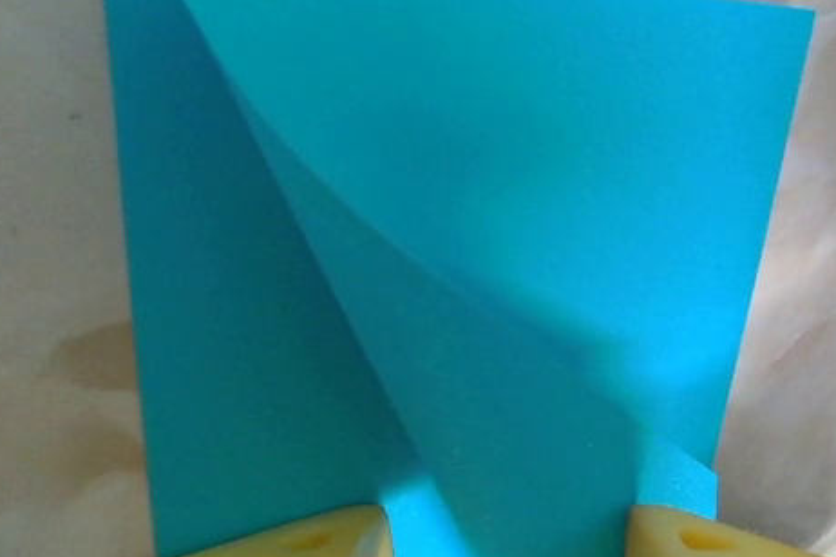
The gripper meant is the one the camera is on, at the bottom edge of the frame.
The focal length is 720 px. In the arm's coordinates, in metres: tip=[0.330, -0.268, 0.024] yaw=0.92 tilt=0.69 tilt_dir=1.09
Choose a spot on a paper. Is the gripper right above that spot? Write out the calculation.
Paper: at (446, 201)
Where the gripper would land: (502, 538)
Offset right in the picture ≈ -0.003 m
Offset up in the picture ≈ 0.045 m
Picture right, in the arm's axes = (cos(yaw), sin(yaw)) = (cos(0.92), sin(0.92)) = (0.606, 0.796)
Picture up, in the arm's axes = (-sin(yaw), cos(yaw)) = (-0.796, 0.606)
Move = offset right · picture right + offset up · picture up = -0.003 · (0.606, 0.796) + 0.045 · (-0.796, 0.606) = (-0.038, 0.025) m
Goal = tip + move = (0.330, -0.268) + (-0.038, 0.025) = (0.292, -0.243) m
Distance to move = √((-0.038)² + 0.025²) = 0.045 m
Lined up (within 0.02 m)? 0.045 ≥ 0.02, so no
